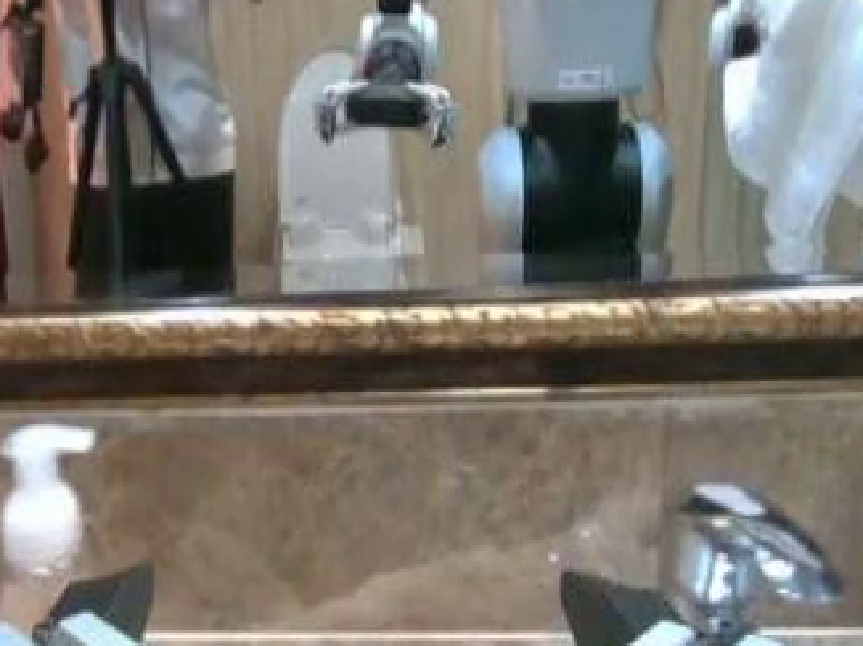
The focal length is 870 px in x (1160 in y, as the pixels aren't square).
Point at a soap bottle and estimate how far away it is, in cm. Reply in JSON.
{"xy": [43, 509], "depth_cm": 46.4}
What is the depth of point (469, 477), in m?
0.559
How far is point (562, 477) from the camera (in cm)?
55.3
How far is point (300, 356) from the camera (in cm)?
54.8
